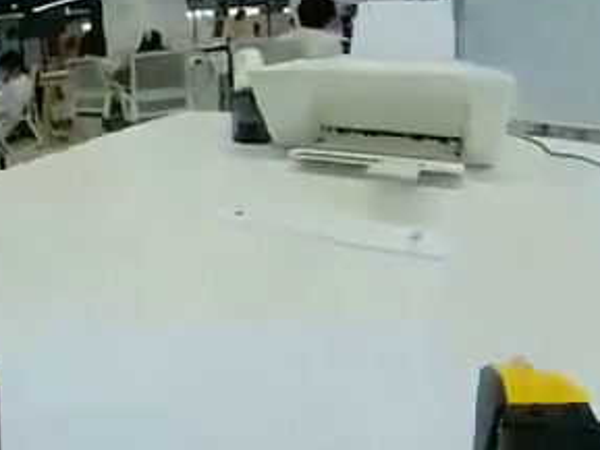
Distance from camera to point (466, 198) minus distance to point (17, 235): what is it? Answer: Just about 104 mm.
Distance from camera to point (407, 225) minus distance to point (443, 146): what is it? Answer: Just about -214 mm.
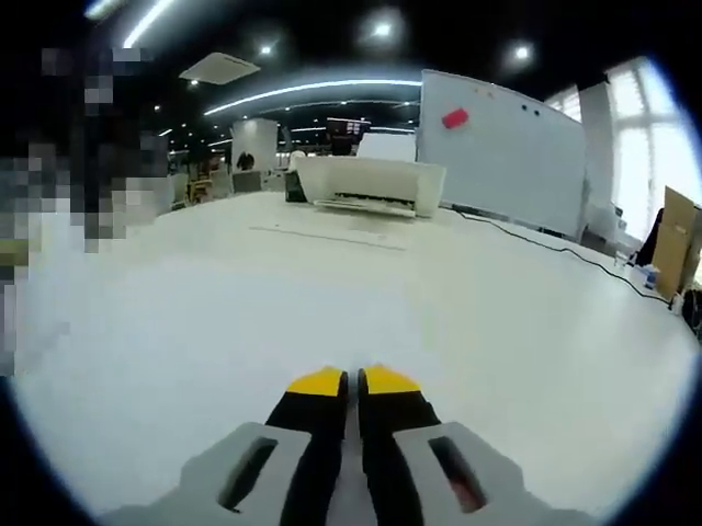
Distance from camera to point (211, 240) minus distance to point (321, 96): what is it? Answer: Just about -3509 mm.
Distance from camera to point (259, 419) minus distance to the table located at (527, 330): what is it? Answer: Just about -72 mm.
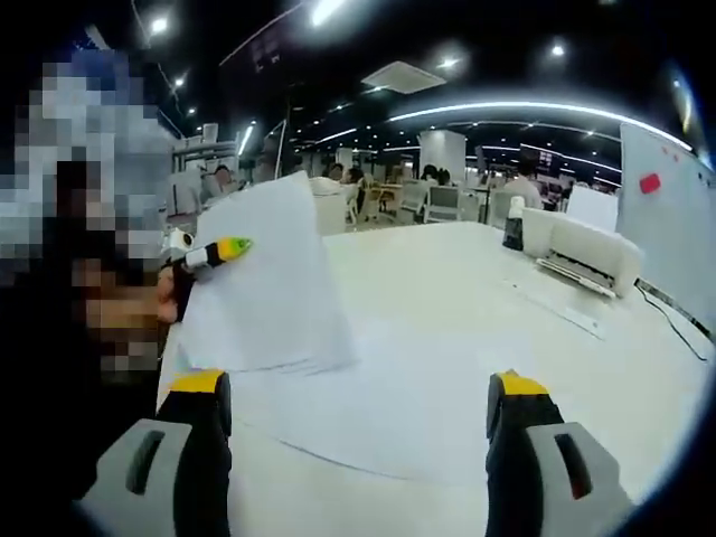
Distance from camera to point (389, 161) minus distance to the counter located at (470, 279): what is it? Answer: Just about 4506 mm.
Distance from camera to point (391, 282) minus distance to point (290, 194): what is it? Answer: Just about 85 mm.
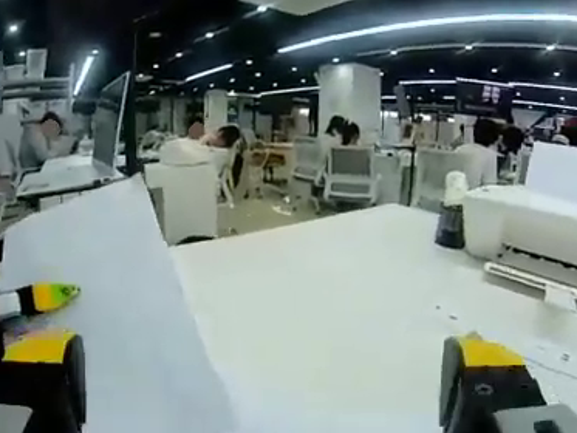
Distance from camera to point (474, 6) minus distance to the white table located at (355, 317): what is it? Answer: Just about 2180 mm.
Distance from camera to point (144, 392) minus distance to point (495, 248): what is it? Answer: Just about -375 mm.
